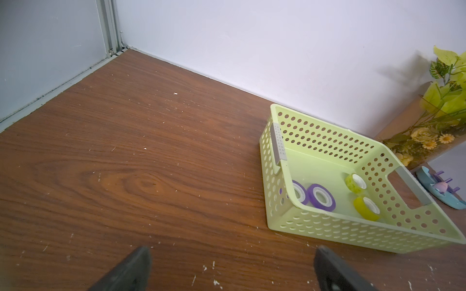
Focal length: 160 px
[INFO] the pale green storage box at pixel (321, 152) lateral side relative to the gripper: Right
[INFO] side offset from the fingertips to the purple roll at pixel (321, 198): Right: 165 millimeters
[INFO] the purple roll at pixel (321, 198) distance along gripper axis: 178 millimeters
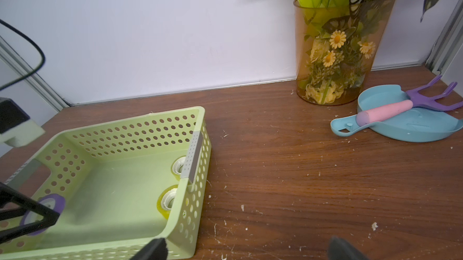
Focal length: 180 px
[INFO] the blue dustpan lateral side relative to the gripper: Right
[INFO] the blue dustpan distance along gripper axis: 224 millimeters
